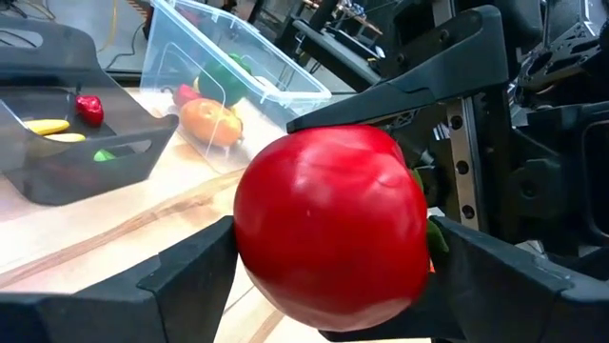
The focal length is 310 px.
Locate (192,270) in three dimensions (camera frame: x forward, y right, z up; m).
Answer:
(0.072, -0.027, -0.022)

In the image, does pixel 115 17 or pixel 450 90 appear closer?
pixel 450 90

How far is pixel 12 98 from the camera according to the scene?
33.9 cm

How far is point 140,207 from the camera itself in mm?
325

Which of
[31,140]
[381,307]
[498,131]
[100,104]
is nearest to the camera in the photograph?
[381,307]

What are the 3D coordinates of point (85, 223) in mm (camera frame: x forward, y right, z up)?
(280, -203, -45)

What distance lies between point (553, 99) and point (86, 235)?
0.380m

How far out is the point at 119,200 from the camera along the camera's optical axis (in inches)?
12.48

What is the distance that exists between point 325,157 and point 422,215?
32 mm

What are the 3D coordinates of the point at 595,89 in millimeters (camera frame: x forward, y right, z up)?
(177, 167, 49)

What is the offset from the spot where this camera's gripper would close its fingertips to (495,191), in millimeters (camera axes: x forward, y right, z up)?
(21, 70, 12)

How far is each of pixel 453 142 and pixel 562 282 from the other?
8.4cm

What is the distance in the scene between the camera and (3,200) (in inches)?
10.13

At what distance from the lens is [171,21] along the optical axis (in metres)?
0.397

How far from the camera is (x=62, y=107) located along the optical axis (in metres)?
0.368

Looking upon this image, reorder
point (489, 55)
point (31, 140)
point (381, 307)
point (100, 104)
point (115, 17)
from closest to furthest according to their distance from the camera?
point (381, 307)
point (489, 55)
point (31, 140)
point (100, 104)
point (115, 17)

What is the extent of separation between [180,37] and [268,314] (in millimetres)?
355

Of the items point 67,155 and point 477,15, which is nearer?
point 477,15

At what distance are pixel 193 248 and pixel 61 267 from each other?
240 mm

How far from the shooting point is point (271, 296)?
9.0 centimetres

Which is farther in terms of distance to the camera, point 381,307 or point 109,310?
point 381,307

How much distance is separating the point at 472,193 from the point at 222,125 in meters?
0.342

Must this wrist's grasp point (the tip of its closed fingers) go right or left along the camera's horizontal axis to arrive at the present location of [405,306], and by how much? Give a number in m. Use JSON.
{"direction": "right", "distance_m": 0.018}

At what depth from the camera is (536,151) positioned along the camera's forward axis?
0.119 metres

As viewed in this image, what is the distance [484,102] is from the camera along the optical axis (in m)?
0.128

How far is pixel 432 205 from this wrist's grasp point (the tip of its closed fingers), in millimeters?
75

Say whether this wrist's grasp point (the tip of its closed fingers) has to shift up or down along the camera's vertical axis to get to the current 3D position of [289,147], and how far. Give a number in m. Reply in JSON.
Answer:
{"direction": "up", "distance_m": 0.027}
